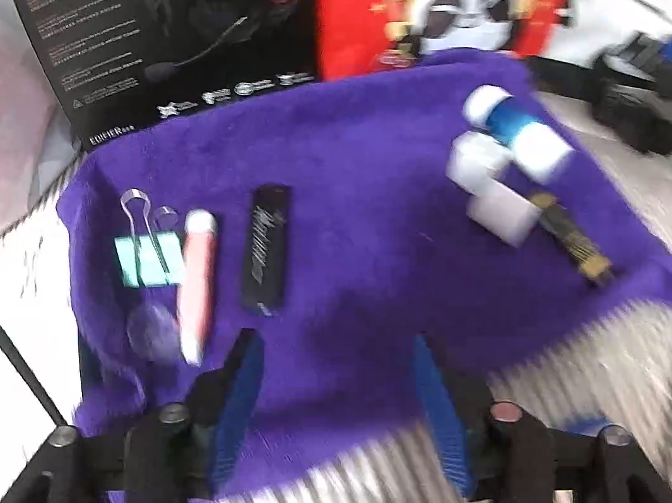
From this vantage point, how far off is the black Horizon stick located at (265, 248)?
Roughly 20.7 centimetres from the viewpoint.
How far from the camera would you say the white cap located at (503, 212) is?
20.7 centimetres.
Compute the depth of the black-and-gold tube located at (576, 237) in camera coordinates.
About 21.0 centimetres from the camera.
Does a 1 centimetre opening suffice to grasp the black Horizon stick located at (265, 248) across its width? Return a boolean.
False
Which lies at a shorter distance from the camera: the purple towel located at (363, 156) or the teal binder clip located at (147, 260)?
The teal binder clip is the nearer one.
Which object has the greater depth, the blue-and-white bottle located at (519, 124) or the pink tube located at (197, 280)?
The blue-and-white bottle is deeper.
